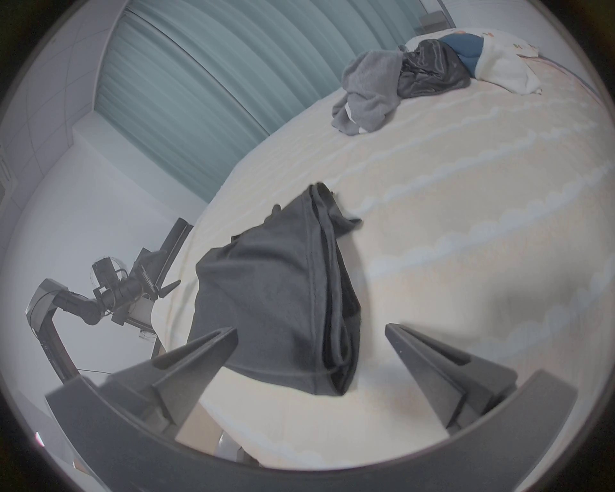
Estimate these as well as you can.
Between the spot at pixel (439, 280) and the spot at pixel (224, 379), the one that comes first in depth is the spot at pixel (439, 280).
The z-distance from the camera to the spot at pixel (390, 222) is 0.142m.
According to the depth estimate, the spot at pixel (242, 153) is 1.575m from the camera.
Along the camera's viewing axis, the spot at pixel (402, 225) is 0.134m out.
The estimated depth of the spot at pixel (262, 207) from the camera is 0.348m.
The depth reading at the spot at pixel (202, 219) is 0.854m.
